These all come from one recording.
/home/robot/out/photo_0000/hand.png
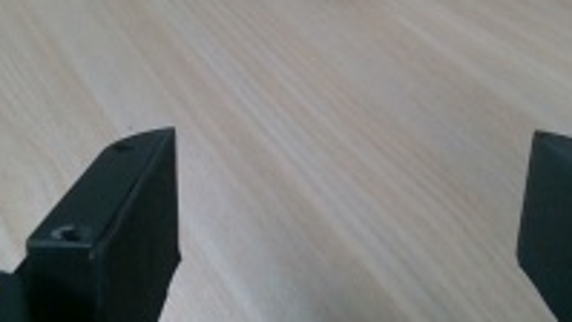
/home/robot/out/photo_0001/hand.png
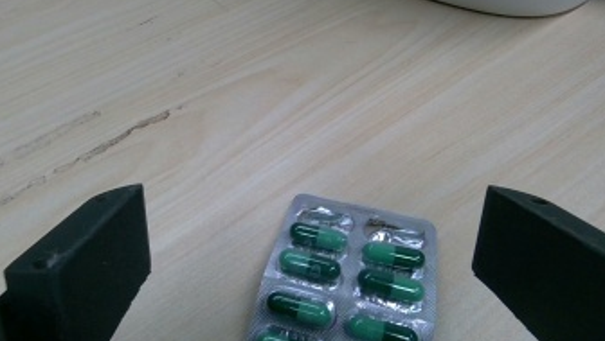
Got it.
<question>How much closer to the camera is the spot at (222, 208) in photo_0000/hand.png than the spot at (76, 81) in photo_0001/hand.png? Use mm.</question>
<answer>56 mm</answer>
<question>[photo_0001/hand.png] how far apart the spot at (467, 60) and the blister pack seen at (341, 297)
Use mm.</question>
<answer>about 148 mm</answer>
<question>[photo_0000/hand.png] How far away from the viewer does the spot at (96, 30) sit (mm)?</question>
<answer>about 198 mm</answer>
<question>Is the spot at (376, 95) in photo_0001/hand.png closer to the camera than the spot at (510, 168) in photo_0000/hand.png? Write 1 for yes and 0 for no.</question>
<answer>0</answer>
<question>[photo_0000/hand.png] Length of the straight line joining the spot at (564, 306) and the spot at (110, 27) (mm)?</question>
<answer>about 157 mm</answer>
